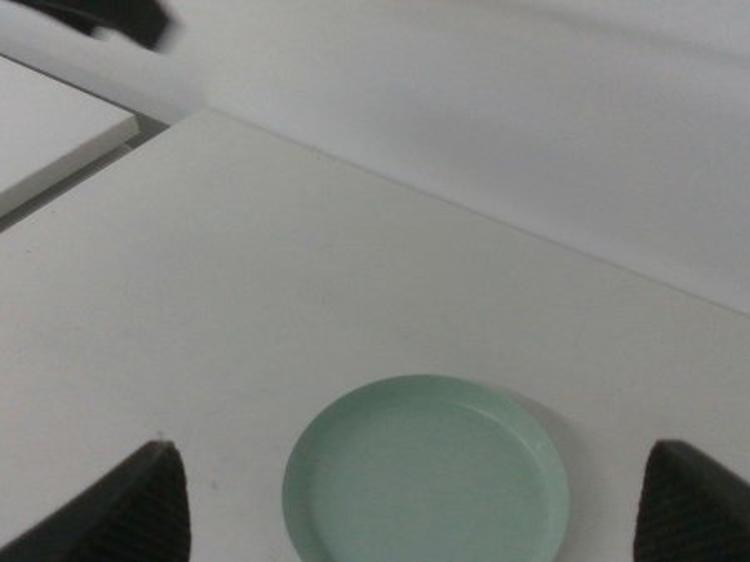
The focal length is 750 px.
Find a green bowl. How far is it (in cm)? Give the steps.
Position in the image: (426, 491)
Opposite edges: (283, 486), (567, 486)
Span in the image = 567 - 283 = 284 px
Actual span ≈ 18.9 cm
Depth = focal length * actual span / span in the image = 750 * 18.9 / 284 = 49.9 cm
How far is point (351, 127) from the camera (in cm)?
77.4
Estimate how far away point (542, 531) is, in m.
0.489
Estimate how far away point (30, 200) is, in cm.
81.8
